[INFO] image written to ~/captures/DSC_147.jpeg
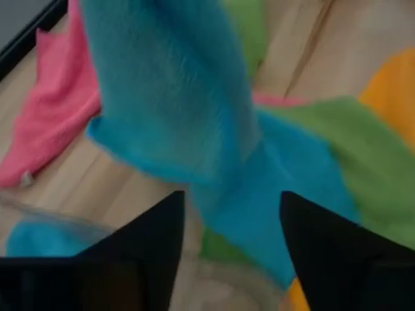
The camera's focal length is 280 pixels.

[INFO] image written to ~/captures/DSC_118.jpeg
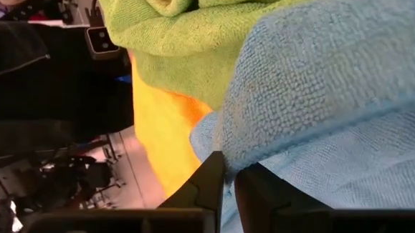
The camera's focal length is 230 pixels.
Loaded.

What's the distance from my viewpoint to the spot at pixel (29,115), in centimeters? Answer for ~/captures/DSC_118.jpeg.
70.2
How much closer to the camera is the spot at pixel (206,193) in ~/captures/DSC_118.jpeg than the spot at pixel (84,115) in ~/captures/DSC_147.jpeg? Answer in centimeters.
27.3
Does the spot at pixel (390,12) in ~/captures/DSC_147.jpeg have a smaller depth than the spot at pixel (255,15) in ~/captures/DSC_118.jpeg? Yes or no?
No
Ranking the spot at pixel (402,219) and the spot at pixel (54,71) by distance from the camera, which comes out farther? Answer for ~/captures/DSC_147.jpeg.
spot at pixel (54,71)
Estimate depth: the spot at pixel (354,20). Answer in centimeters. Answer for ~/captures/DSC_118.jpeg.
7.4
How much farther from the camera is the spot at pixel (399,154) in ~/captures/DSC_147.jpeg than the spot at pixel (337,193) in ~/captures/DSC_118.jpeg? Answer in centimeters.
10.0
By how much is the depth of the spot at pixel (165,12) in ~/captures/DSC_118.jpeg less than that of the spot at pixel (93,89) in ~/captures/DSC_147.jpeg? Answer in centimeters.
14.9
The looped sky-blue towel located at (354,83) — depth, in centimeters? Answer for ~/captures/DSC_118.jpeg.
7.1
